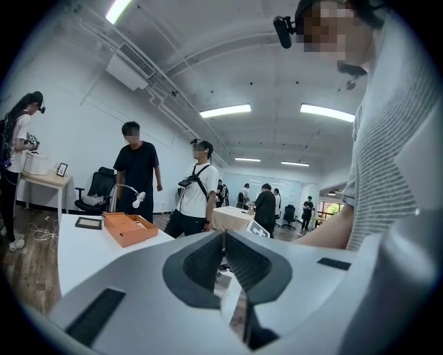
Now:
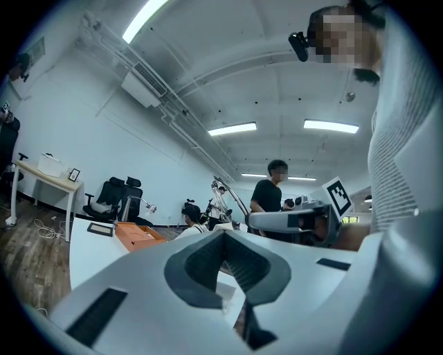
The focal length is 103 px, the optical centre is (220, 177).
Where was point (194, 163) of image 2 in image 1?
[186, 148]
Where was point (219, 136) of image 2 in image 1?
[211, 118]
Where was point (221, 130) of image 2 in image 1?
[214, 111]
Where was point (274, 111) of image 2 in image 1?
[270, 93]
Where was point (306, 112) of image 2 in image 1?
[304, 97]
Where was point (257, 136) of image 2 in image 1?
[252, 118]
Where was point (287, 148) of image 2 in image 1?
[282, 132]
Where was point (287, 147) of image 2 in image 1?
[282, 131]
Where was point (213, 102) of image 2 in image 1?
[205, 83]
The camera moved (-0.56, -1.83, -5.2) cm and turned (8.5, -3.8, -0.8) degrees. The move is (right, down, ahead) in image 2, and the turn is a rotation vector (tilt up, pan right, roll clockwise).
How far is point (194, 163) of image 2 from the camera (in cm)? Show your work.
In image 1: (186, 148)
Lens distortion: small
With the camera's turn undone = (186, 148) rotated by (-8.5, 3.8, 0.8) degrees = (195, 164)
Shift in x = 195 - 194 = 1 px, too small to triangulate
Depth ≈ 397.0 cm
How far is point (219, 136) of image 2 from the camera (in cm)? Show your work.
In image 1: (211, 118)
Lens distortion: small
With the camera's turn undone = (211, 118) rotated by (-8.5, 3.8, 0.8) degrees = (219, 137)
Shift in y = 137 - 136 = 1 px, too small to triangulate
Depth ≈ 399.2 cm
